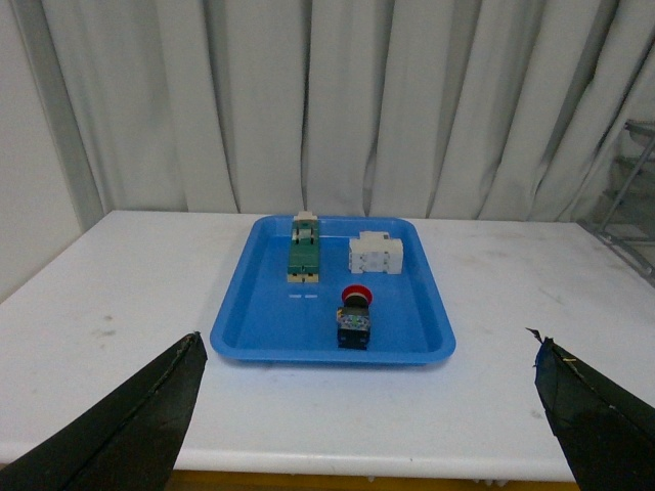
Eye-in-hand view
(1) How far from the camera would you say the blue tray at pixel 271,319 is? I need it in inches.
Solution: The camera sees the blue tray at pixel 271,319 at a depth of 19.9 in.
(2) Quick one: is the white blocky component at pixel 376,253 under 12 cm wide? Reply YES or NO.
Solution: YES
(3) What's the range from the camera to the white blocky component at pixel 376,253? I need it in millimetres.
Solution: The depth of the white blocky component at pixel 376,253 is 579 mm.
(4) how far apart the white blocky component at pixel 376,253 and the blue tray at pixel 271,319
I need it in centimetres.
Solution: The distance separating the white blocky component at pixel 376,253 and the blue tray at pixel 271,319 is roughly 17.6 cm.
